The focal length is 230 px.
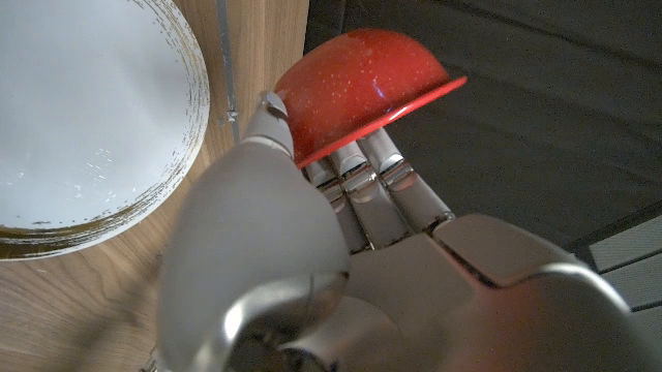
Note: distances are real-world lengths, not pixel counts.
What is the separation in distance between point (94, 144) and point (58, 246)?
0.10 m

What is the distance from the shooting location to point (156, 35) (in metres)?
0.23

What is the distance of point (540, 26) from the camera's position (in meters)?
0.38

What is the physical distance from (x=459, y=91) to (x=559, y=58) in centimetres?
15.1

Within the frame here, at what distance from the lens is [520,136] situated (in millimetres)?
502

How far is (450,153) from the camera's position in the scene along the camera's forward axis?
58.8 cm

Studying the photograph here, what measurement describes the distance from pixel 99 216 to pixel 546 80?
71.6 cm

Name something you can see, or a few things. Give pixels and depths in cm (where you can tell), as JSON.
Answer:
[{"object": "plate", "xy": [93, 114], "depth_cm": 21.7}, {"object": "bowl", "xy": [356, 88]}]

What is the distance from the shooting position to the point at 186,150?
0.33 m

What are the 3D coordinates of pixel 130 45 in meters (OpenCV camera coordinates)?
(-0.185, -0.128, 0.219)

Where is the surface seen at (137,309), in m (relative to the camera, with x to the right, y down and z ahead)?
(-0.333, 0.190, 0.405)

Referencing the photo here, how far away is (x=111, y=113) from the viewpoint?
23.0 cm

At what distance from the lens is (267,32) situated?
0.39 metres

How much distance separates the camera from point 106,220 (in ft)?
0.89

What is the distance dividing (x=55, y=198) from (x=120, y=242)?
112mm

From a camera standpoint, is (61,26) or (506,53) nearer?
(61,26)

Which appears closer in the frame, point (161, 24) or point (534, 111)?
point (161, 24)
